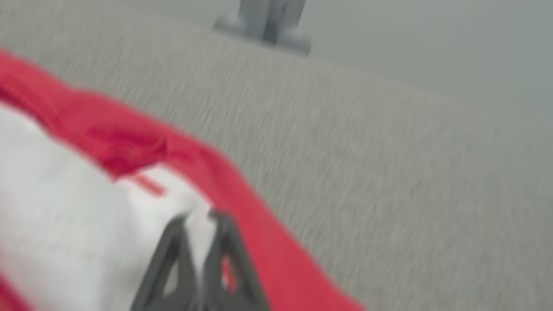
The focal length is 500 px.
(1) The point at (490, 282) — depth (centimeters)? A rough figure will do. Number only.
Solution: 18
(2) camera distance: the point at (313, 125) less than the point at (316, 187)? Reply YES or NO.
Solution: NO
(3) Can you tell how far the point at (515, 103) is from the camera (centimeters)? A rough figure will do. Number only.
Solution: 60
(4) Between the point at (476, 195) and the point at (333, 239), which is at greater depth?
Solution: point at (476, 195)
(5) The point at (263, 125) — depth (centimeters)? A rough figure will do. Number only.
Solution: 22
